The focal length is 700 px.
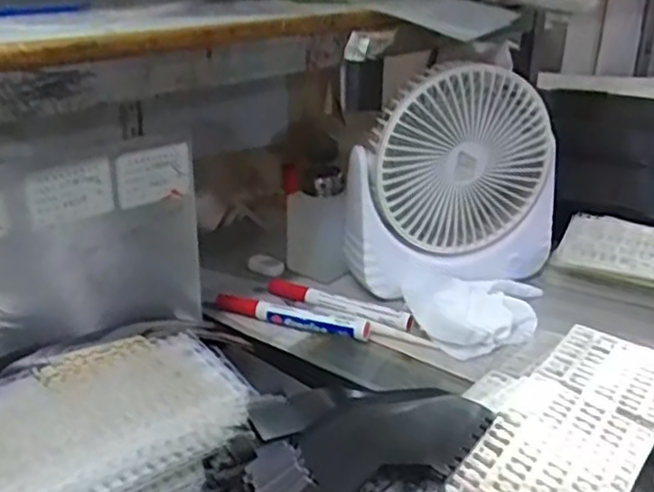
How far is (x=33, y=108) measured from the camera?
0.340 m

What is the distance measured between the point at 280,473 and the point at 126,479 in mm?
96

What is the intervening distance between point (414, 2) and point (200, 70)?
1.081 feet

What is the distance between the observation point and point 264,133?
34.00 inches

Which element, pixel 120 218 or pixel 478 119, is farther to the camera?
pixel 478 119

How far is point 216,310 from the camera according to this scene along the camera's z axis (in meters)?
0.612

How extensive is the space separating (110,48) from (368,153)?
277 mm

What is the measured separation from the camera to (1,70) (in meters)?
0.321

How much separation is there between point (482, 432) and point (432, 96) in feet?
0.933

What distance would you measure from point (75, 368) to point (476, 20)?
1.407ft

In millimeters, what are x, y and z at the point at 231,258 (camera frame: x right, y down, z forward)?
(-98, 13, 722)

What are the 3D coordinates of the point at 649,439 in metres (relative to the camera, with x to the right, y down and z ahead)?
(0.191, 0.115, 0.416)

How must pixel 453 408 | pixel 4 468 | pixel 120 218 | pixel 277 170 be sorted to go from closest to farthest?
pixel 4 468 < pixel 453 408 < pixel 120 218 < pixel 277 170

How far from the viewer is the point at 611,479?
0.381 m

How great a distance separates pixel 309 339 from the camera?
0.569 m

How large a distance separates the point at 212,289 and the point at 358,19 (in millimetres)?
307

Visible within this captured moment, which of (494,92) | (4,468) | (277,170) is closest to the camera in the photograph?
(4,468)

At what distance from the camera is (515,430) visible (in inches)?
15.73

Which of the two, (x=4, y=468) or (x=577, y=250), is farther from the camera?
(x=577, y=250)

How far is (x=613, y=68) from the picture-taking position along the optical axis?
3.065 feet

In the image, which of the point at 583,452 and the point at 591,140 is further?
the point at 591,140

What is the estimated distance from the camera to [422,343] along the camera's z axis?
22.30 inches

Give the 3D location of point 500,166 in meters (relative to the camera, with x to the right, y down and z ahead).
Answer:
(0.155, -0.071, 0.627)
